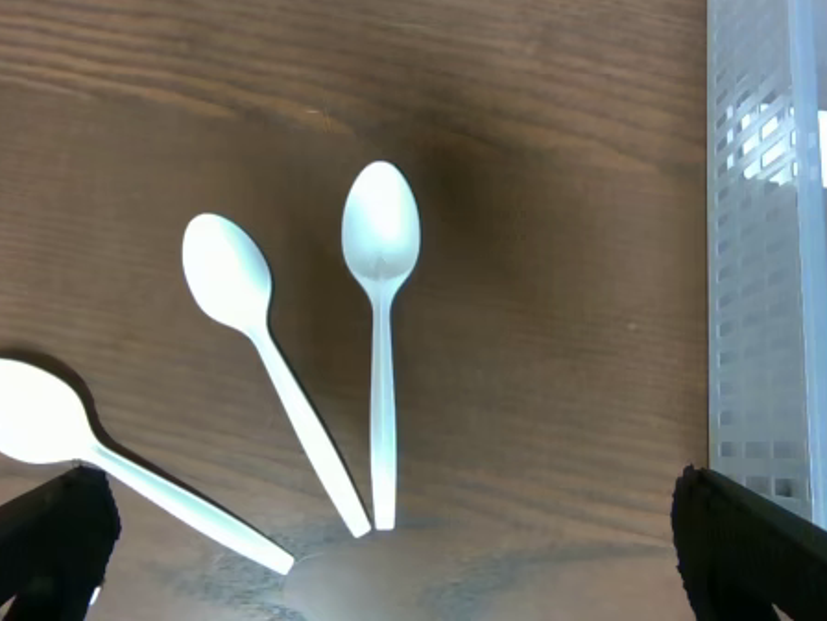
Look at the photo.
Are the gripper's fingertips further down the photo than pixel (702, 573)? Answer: no
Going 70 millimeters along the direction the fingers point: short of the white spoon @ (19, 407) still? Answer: yes
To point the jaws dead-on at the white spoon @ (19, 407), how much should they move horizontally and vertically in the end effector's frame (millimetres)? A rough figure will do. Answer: 163 millimeters to the left / 92 millimeters down
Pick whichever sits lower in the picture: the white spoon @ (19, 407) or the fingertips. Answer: the fingertips
